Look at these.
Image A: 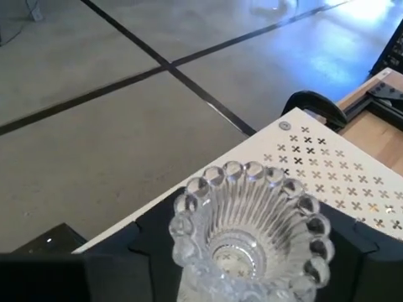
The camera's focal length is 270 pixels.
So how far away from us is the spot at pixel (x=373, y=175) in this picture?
I'd estimate 0.20 m.

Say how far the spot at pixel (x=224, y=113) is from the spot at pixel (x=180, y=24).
Around 1.27 m, point to point.

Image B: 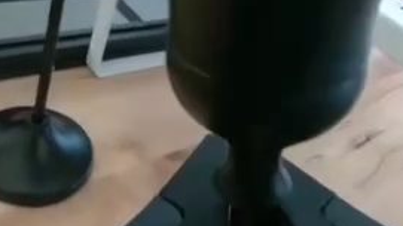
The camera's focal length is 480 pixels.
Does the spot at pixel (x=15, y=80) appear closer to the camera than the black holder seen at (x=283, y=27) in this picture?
no

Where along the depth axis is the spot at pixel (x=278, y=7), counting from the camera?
The camera is 0.06 m from the spot at pixel (x=278, y=7).

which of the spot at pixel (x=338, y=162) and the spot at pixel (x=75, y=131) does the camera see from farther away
Looks like the spot at pixel (x=338, y=162).

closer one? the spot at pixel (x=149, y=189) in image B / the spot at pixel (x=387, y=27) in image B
The nearer one is the spot at pixel (x=387, y=27) in image B.

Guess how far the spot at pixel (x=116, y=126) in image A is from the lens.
1.66 m.

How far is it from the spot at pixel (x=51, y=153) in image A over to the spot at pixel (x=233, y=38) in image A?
1.80 m or so.

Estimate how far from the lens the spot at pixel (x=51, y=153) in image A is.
Roughly 1.50 m.

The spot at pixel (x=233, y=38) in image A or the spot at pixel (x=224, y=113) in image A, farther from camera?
The spot at pixel (x=233, y=38) in image A is farther.

